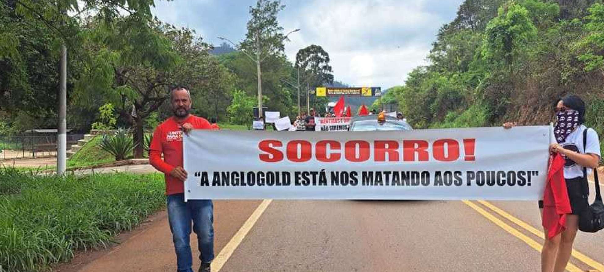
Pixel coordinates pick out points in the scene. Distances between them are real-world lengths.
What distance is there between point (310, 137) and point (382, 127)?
5.76m

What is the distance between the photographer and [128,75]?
23.4 meters

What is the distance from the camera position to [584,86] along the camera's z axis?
1969 centimetres

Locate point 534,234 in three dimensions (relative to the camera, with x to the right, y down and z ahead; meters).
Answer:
(2.99, 1.27, 6.50)

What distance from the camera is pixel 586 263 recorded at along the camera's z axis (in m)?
5.17

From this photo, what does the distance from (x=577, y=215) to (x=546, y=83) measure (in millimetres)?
20736

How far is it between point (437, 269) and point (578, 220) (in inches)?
60.1

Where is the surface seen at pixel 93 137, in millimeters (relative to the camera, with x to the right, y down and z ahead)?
(-11961, 112, 30754)

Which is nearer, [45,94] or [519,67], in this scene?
[45,94]

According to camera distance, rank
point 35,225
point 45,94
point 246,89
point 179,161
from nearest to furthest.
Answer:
point 179,161
point 35,225
point 45,94
point 246,89

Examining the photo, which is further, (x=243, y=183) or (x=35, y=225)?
(x=35, y=225)

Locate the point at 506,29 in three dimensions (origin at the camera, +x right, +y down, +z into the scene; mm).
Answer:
(10716, -5594, 26697)

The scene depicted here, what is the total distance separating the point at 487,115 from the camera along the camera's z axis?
29.5m

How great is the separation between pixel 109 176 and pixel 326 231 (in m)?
6.47

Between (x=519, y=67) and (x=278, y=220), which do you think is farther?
(x=519, y=67)

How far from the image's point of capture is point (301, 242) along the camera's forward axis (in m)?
6.48

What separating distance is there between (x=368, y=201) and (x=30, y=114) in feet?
33.6

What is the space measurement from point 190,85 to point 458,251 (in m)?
21.9

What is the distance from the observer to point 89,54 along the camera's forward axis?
10861 mm

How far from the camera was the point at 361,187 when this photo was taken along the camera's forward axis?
511cm

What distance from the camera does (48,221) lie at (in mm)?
6433

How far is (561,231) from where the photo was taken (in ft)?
13.4

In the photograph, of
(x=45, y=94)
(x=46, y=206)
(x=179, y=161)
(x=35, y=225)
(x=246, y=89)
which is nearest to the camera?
(x=179, y=161)
